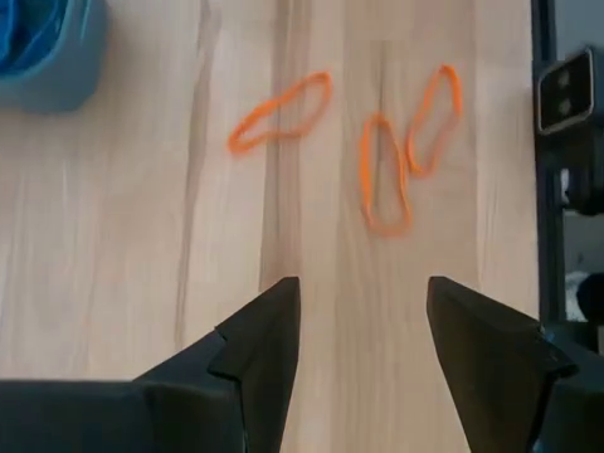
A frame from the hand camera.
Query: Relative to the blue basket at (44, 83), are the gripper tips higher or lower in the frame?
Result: lower
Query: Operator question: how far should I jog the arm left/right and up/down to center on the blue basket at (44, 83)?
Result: 5.8 inches to the left, 2.2 inches up
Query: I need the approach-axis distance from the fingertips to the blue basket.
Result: 4.3 inches
